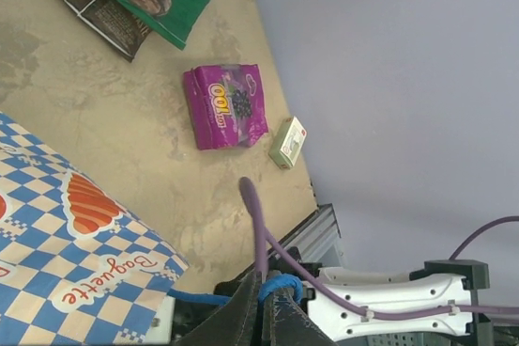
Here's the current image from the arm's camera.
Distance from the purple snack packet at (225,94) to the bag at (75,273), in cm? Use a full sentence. The bag at (75,273) and the purple snack packet at (225,94) are 47.4 centimetres apart.
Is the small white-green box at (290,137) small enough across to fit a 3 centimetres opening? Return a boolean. False
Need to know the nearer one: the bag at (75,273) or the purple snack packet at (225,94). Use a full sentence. Of the bag at (75,273) and the purple snack packet at (225,94), the camera is closer to the bag.
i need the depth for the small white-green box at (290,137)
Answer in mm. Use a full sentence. From where the picture was taken, the small white-green box at (290,137) is about 799 millimetres away.
